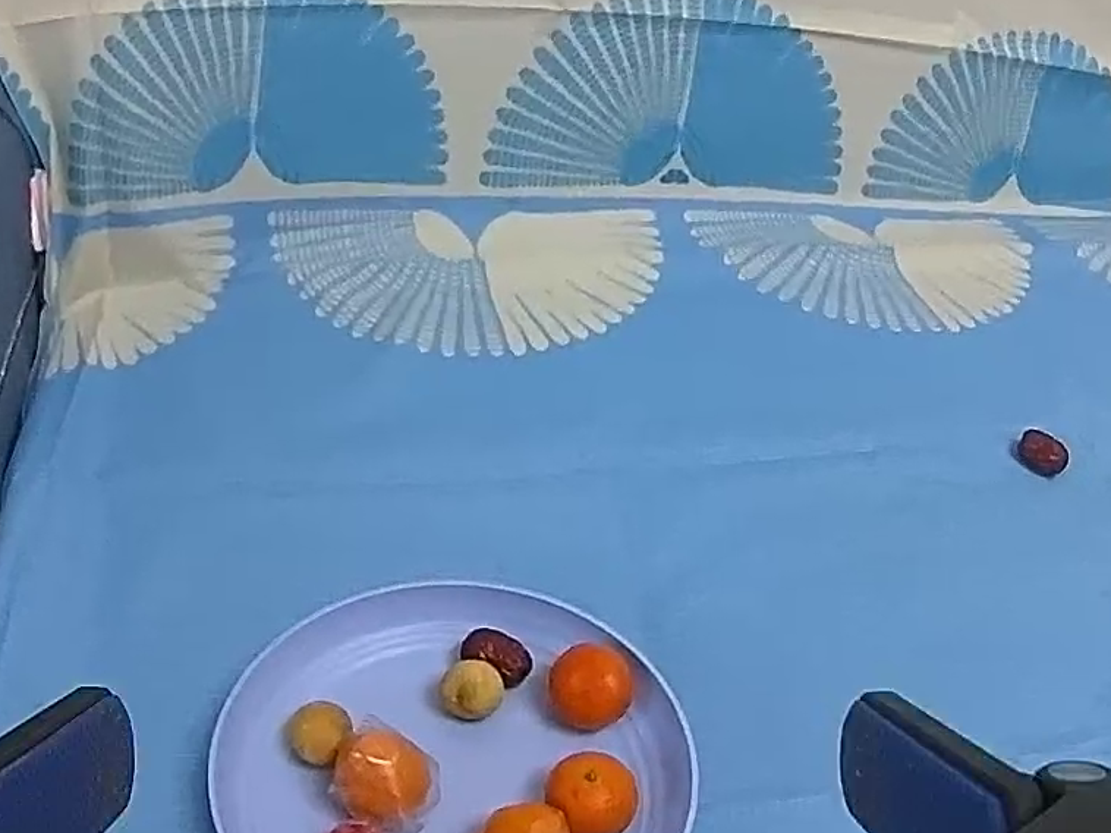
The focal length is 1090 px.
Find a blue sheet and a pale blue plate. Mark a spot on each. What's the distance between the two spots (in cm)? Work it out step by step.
Blue sheet: at (765, 471), depth ≈ 61.8 cm
Pale blue plate: at (375, 650), depth ≈ 50.1 cm
Offset across the image ≈ 22.6 cm
Depth offset = 61.8 − 50.1 = 11.7 cm
Straight-line distance = √(offset across the image² + depth offset²) = √(22.6² + 11.7²) = 25.4 cm
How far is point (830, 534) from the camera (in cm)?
57.9
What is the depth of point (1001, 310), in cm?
74.5
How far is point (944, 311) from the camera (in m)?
0.740
